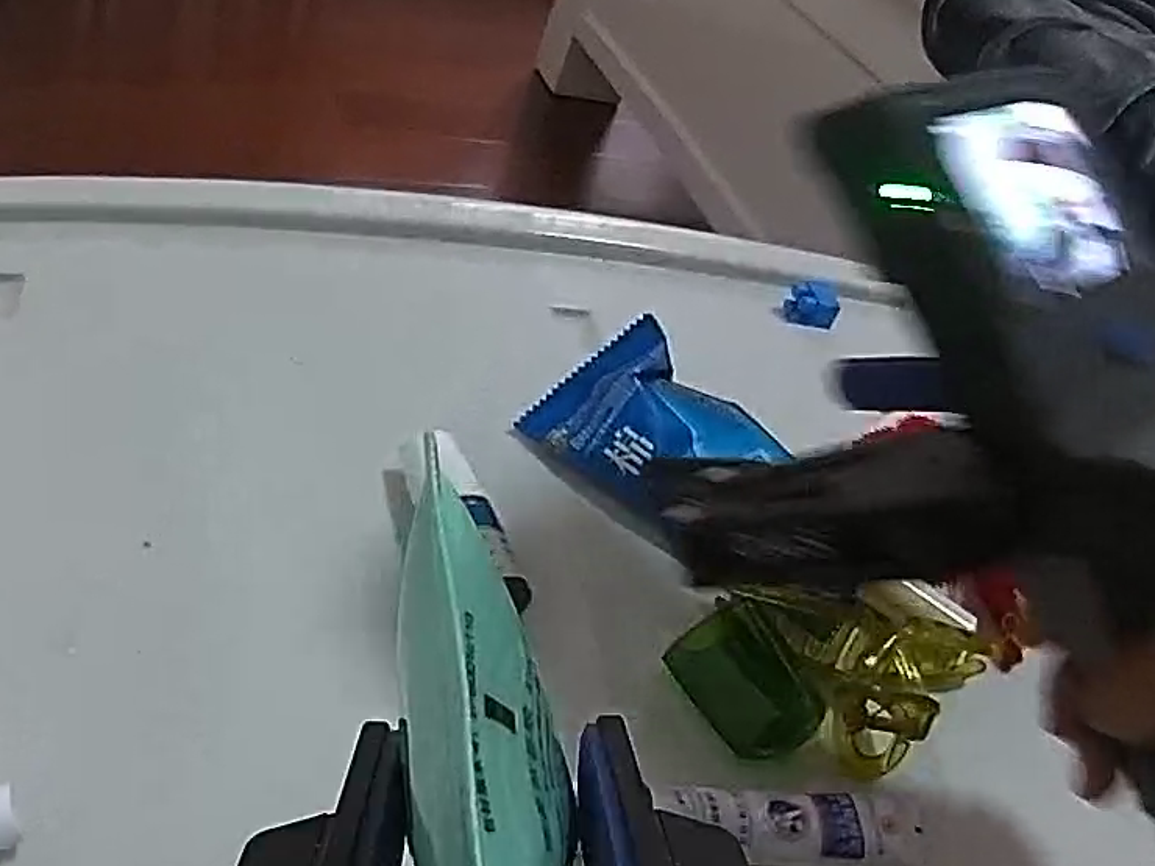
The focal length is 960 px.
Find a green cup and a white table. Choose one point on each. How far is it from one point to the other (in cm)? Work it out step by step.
Green cup: at (742, 673), depth ≈ 26.8 cm
White table: at (117, 447), depth ≈ 28.8 cm
Difference across the image ≈ 20.2 cm
Depth difference = 28.8 - 26.8 = 2.0 cm
Straight-line distance = sqrt(difference across the image^2 + depth difference^2) = sqrt(20.2^2 + 2.0^2) = 20.3 cm
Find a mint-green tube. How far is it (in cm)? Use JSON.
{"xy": [476, 696], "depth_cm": 10.8}
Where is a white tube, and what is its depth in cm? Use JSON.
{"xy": [804, 829], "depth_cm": 24.4}
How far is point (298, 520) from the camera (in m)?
0.288
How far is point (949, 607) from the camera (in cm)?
31.4
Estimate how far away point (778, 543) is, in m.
0.214
